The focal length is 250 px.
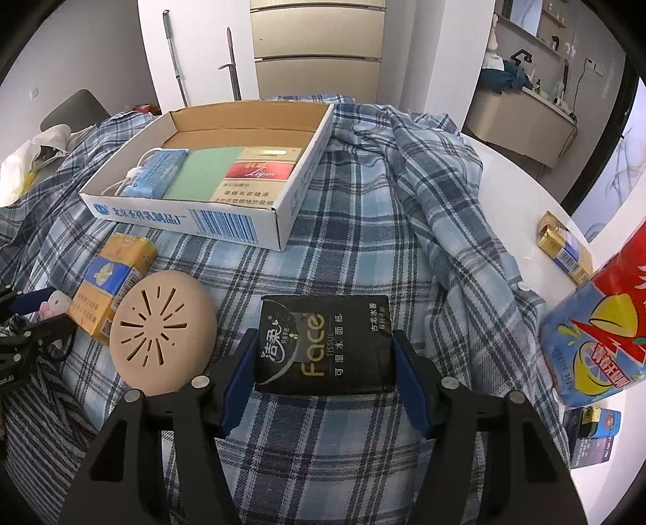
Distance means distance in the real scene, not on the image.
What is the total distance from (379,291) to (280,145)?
0.193 m

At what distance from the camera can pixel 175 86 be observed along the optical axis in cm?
112.7

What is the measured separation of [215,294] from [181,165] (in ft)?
0.525

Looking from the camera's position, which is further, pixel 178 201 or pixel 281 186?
pixel 281 186

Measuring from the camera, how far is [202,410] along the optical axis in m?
0.061

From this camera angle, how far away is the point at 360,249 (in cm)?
17.3

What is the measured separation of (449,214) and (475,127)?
1.366 metres

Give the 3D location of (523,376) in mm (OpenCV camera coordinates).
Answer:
(99, 53, 83)

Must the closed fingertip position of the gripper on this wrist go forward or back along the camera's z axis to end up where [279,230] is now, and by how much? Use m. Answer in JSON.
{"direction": "forward", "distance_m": 0.020}

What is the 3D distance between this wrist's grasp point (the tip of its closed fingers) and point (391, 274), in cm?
6.4

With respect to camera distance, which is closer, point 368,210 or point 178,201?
point 178,201

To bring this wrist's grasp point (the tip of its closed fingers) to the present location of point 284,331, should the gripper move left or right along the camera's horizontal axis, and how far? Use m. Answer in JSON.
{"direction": "left", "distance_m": 0.018}

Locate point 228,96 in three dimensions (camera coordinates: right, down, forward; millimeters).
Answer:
(-626, -1151, 1271)

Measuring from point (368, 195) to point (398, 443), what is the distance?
18.3 centimetres

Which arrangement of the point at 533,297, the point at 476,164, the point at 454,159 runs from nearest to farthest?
the point at 533,297 < the point at 454,159 < the point at 476,164

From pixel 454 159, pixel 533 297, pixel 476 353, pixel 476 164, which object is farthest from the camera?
pixel 476 164

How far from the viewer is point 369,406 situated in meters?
0.117

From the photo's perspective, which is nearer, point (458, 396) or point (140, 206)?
point (458, 396)

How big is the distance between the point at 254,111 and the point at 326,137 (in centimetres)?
11.0

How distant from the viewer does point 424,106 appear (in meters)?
0.951

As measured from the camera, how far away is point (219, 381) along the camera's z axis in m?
0.074

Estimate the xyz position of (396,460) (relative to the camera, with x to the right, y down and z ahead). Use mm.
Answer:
(39, 102, 99)

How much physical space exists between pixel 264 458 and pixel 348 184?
0.706 feet

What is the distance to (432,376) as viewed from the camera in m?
0.078

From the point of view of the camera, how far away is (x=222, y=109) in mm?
251

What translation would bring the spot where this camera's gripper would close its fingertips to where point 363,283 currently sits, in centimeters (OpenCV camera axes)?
(2.5, -2.8, 2.8)

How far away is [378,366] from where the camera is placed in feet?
0.340
